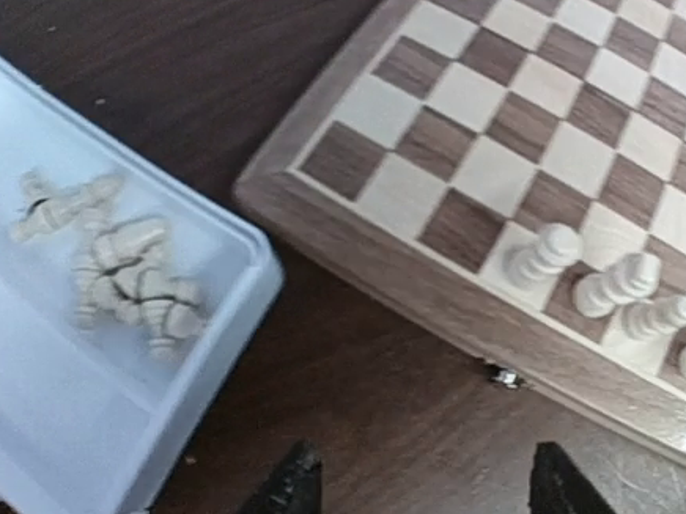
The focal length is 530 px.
To get my fingers lined up with the white plastic tray seen at x=63, y=420, which way and how far do I move sideways?
Options: left: 17.3 centimetres | right: 17.3 centimetres
-> left: 17.3 centimetres
From the fingertips, how would one move along the gripper's axes to arrive at the board seen at x=553, y=74?
Options: right: 6.4 centimetres, down: 3.5 centimetres, forward: 20.1 centimetres | left: 6.4 centimetres, down: 3.5 centimetres, forward: 20.1 centimetres | right: 6.4 centimetres, up: 3.5 centimetres, forward: 20.1 centimetres | left: 6.4 centimetres, up: 3.5 centimetres, forward: 20.1 centimetres
-> right: 6.4 centimetres, up: 3.5 centimetres, forward: 20.1 centimetres
Along the approach axis only, how far from the fingertips to the white plastic tray seen at x=63, y=420?
Options: 33.2 centimetres | 7.1 centimetres | 3.3 centimetres | 15.3 centimetres
-> 7.1 centimetres
